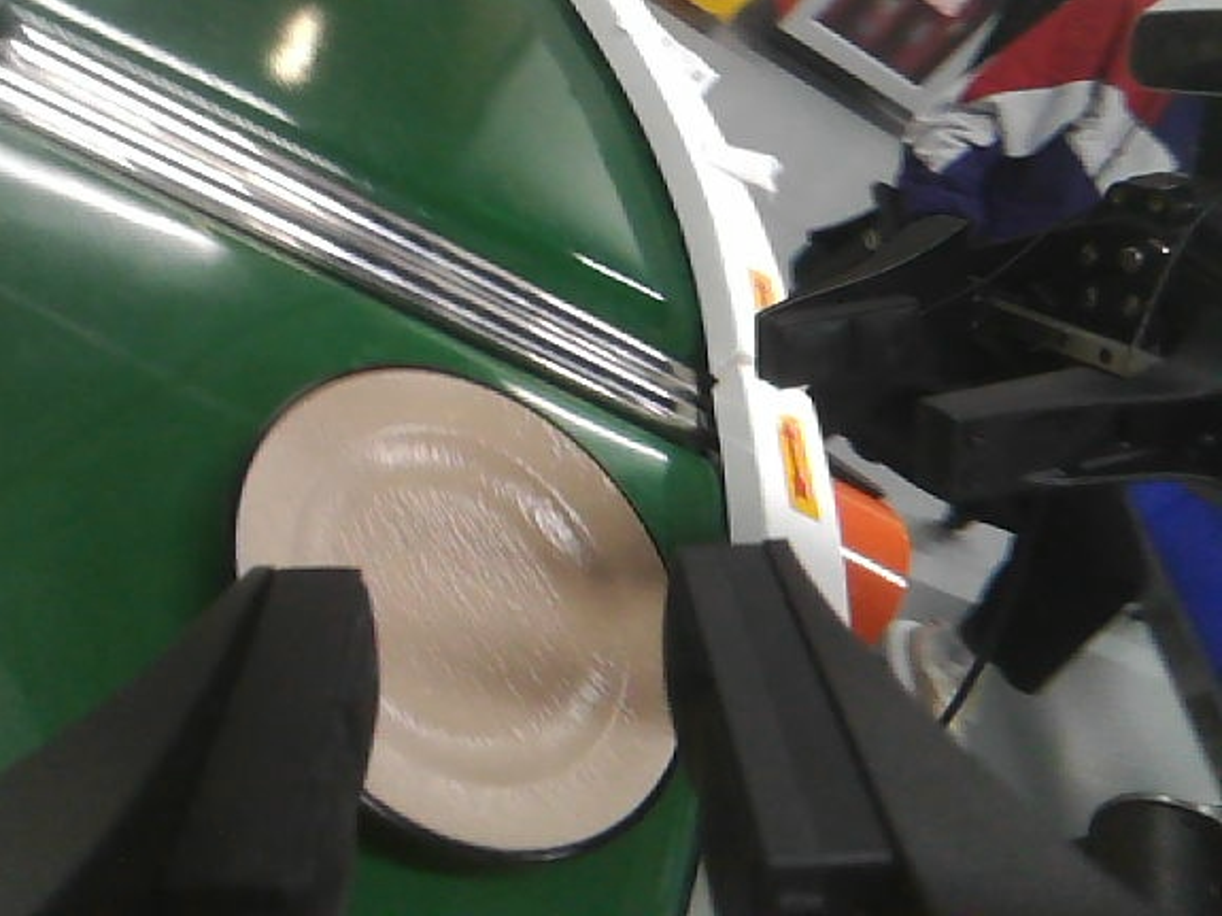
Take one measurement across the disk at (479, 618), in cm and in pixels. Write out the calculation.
Physical size ≈ 22.8 cm
Opposite edges: (344, 376), (601, 836)
Size in pixels = √((601 − 344)² + (836 − 376)²) = 527 px
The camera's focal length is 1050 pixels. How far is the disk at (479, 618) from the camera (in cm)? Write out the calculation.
Distance = focal length × physical size ÷ size in pixels = 1050 × 22.8 ÷ 527 = 45.4 cm
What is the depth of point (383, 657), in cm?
42.3
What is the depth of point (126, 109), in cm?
56.5
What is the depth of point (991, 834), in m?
0.073
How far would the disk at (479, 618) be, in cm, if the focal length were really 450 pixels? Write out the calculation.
Distance = focal length × physical size ÷ size in pixels = 450 × 22.8 ÷ 527 = 19.5 cm
